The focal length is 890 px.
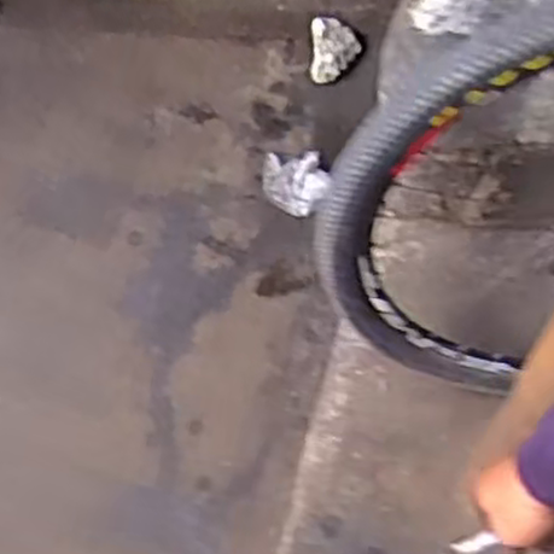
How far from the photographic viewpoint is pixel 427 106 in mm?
885

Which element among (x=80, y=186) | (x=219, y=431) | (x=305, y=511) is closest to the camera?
(x=305, y=511)

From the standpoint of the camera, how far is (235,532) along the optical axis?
1.413m

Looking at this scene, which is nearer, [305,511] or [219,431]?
[305,511]

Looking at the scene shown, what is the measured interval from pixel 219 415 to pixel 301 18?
2.833 ft

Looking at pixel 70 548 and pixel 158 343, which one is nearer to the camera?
pixel 70 548

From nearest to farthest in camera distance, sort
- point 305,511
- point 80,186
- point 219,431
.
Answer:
point 305,511 → point 219,431 → point 80,186

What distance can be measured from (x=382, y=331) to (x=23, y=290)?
720 mm

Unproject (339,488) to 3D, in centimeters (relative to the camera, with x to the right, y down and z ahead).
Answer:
(8.6, 29.4, 126.1)

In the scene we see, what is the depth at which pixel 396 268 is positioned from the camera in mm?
1492

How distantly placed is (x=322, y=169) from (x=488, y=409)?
57.5cm

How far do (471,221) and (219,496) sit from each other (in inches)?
23.29

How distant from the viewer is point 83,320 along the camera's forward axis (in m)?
1.563

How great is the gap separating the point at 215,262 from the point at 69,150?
0.413 meters

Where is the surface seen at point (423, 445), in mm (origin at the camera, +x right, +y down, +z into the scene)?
(208, 242, 1305)

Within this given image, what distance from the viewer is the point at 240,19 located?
1843 mm

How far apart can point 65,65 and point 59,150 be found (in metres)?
0.210

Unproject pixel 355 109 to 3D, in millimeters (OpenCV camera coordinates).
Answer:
(155, -335, 1791)

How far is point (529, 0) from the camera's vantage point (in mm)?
1038

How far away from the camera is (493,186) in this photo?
1.376 meters

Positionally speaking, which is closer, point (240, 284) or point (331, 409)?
point (331, 409)

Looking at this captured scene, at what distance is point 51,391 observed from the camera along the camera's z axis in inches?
58.98

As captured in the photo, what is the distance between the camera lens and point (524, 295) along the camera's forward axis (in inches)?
53.47
